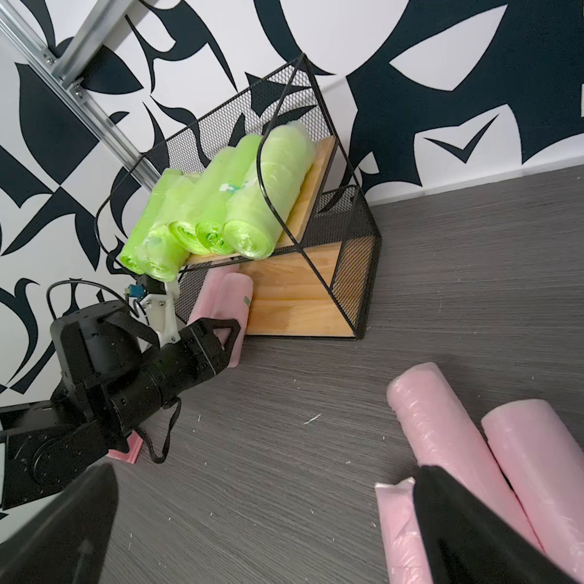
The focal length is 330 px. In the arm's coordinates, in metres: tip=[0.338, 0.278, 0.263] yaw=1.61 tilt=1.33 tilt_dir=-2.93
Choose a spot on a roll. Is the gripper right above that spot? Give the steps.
Roll: at (452, 444)
Going straight down, the gripper lands: below the picture
Gap right in the picture ≈ 0.030 m
Gap up in the picture ≈ 0.075 m
Picture right, in the arm's axes = (cos(yaw), sin(yaw)) = (cos(1.61), sin(1.61)) = (-0.039, 0.999)
Picture up, in the arm's axes = (-sin(yaw), cos(yaw)) = (-0.999, -0.039)
Move = gap right × picture right + gap up × picture up = 0.030 × (-0.039, 0.999) + 0.075 × (-0.999, -0.039) = (-0.076, 0.027) m
Target = tip + move = (0.338, 0.278) + (-0.076, 0.027) = (0.262, 0.305) m
Distance to move = √((-0.076)² + 0.027²) = 0.081 m
Lined up (within 0.02 m)? 0.081 ≥ 0.02, so no
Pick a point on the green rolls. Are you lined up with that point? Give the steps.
Green rolls: at (219, 212)
Going straight down, the gripper lands: below the picture
Gap right in the picture ≈ -0.083 m
Gap up in the picture ≈ 0.254 m
Picture right, in the arm's axes = (cos(yaw), sin(yaw)) = (cos(1.61), sin(1.61)) = (-0.039, 0.999)
Picture up, in the arm's axes = (-sin(yaw), cos(yaw)) = (-0.999, -0.039)
Move = gap right × picture right + gap up × picture up = -0.083 × (-0.039, 0.999) + 0.254 × (-0.999, -0.039) = (-0.251, -0.093) m
Target = tip + move = (0.338, 0.278) + (-0.251, -0.093) = (0.087, 0.185) m
Distance to move = √((-0.251)² + (-0.093)²) = 0.268 m
Lined up (within 0.02 m)? 0.268 ≥ 0.02, so no
